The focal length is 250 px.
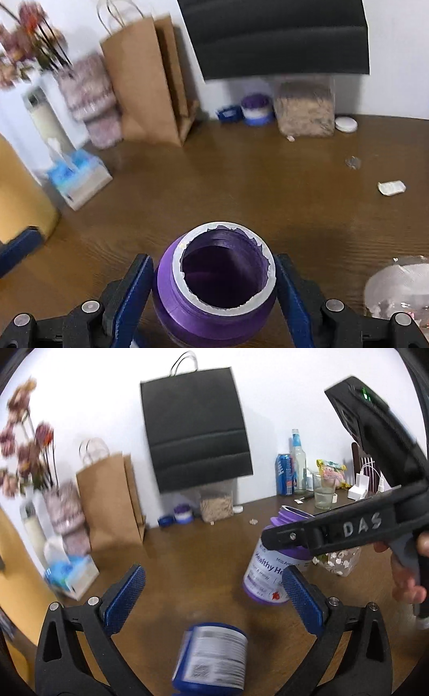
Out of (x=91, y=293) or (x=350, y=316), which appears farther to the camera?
(x=91, y=293)

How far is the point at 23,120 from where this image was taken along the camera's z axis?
861 millimetres

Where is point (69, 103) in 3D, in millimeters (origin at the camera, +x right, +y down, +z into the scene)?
(-347, -177, 512)

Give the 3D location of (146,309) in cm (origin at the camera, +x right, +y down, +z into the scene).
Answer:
(-7.2, 14.3, 22.8)

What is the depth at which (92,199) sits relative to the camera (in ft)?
1.403

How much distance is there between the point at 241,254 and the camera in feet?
0.373

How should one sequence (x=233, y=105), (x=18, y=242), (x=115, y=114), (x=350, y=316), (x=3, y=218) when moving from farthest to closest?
(x=115, y=114)
(x=233, y=105)
(x=3, y=218)
(x=18, y=242)
(x=350, y=316)

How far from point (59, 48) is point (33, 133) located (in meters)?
0.629

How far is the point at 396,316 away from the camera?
2.31 inches

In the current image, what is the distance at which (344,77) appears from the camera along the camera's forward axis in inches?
15.50

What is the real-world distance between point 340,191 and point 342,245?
8.3 cm

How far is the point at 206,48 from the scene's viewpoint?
340mm

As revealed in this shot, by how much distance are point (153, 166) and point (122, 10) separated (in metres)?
0.366

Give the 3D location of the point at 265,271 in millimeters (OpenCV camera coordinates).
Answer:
(22, 41, 98)

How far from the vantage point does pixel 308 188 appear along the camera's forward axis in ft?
1.012

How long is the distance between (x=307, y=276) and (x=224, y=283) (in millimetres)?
130

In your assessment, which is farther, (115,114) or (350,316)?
(115,114)

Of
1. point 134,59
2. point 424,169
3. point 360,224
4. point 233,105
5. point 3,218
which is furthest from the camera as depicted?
point 233,105

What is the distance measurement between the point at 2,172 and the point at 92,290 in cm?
24.9

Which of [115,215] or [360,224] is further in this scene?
[115,215]

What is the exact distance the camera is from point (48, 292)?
273 mm

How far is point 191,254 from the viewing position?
114 millimetres

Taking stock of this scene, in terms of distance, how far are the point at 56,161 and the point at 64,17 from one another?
15.98 inches
